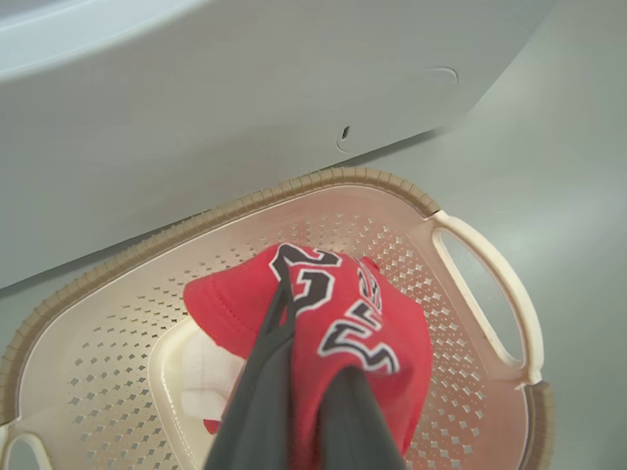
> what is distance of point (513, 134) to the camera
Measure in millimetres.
approximately 401 millimetres
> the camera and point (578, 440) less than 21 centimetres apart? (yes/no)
no
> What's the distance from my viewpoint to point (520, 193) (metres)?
approximately 0.383 metres
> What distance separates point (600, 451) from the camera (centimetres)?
approximately 32.5 centimetres
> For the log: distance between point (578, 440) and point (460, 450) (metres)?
approximately 0.285 metres
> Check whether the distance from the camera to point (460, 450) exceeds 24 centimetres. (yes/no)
no
